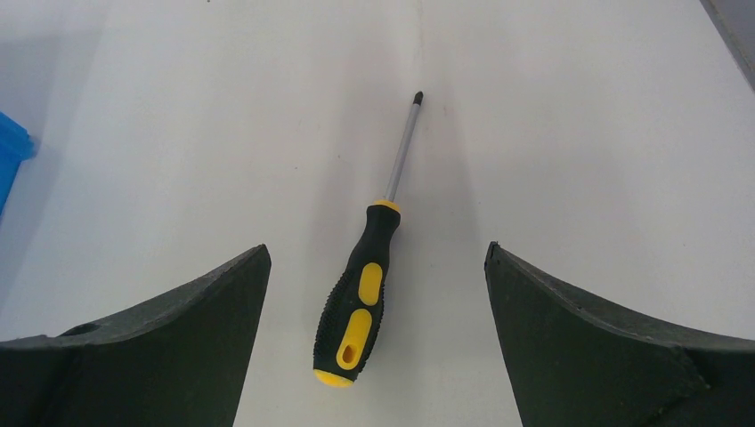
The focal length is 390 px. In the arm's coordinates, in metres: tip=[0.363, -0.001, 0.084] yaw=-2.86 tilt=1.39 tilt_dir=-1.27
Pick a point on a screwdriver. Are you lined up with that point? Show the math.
Screwdriver: pixel (361, 294)
Going straight down, the gripper lands at: (392, 306)
Error right in the picture ≈ -0.014 m
Error up in the picture ≈ 0.000 m
Picture right, in the arm's axes = (cos(yaw), sin(yaw)) = (cos(-2.86), sin(-2.86)) = (-0.961, -0.278)
Picture up, in the arm's axes = (-sin(yaw), cos(yaw)) = (0.278, -0.961)
Move = error right * picture right + error up * picture up = -0.014 * (-0.961, -0.278) + 0.000 * (0.278, -0.961) = (0.013, 0.004) m
Target = tip + move = (0.363, -0.001) + (0.013, 0.004) = (0.376, 0.003) m
Distance to move = sqrt(0.013^2 + 0.004^2) = 0.014 m
Lined up (within 0.02 m)? 0.014 < 0.02, so yes
